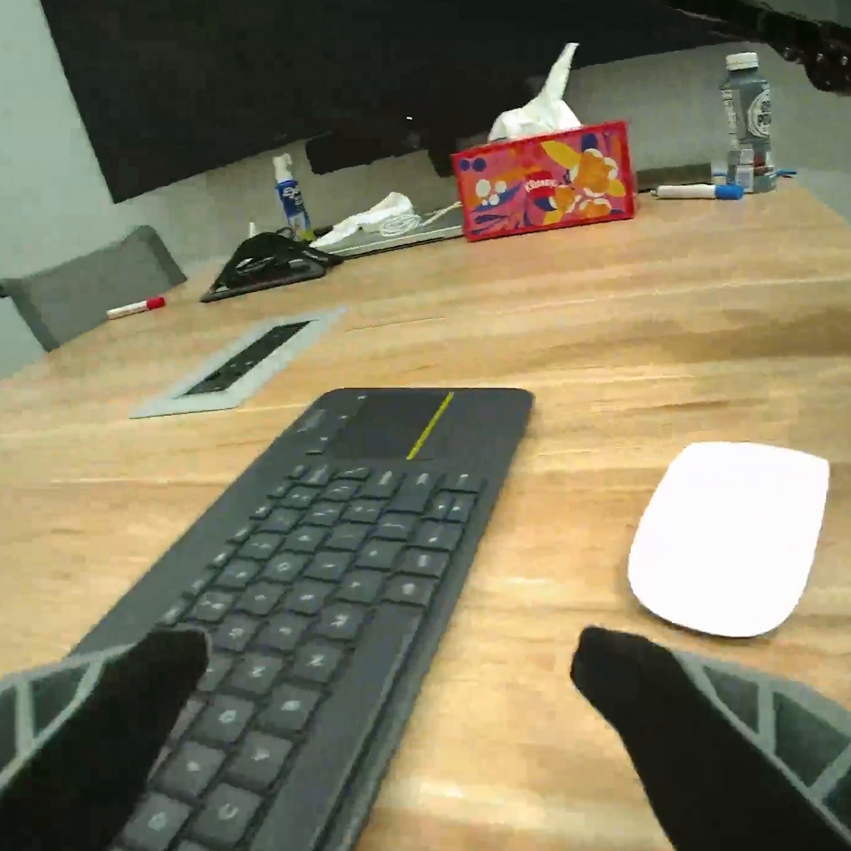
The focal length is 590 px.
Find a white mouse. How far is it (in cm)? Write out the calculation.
Pixel: (728, 535)
Edges: (641, 517), (815, 556)
Size in the image = sqrt((815 - 641)^2 + (556 - 517)^2) = 178 px
True size ≈ 6.1 cm
Distance from the camera = focal length * true size / size in the image = 590 * 6.1 / 178 = 20.2 cm
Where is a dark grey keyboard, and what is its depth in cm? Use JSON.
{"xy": [296, 600], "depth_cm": 21.7}
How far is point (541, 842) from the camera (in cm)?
14.1
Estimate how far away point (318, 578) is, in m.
0.226
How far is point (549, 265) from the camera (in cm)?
61.6
